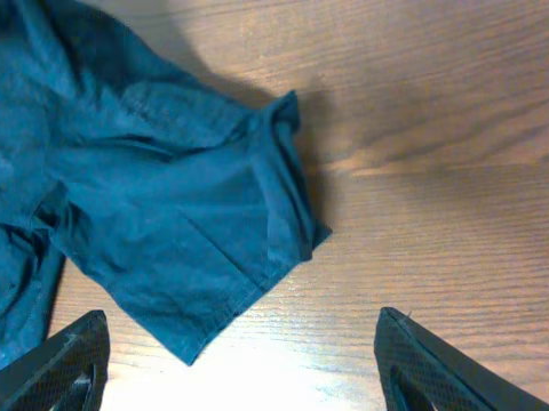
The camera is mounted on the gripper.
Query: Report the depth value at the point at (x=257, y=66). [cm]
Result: around 37.6 centimeters
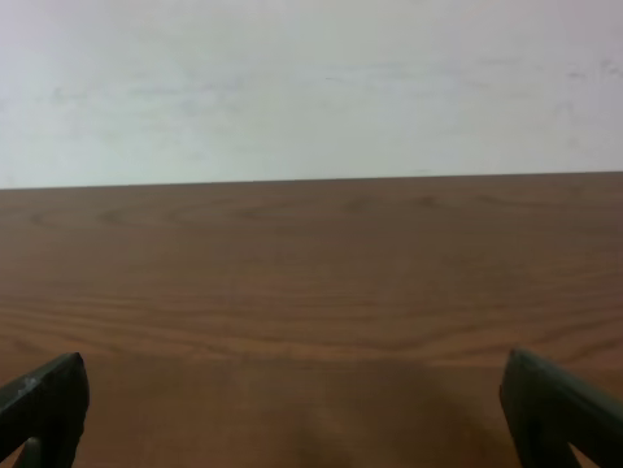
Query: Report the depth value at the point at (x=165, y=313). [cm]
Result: around 38.2 centimeters
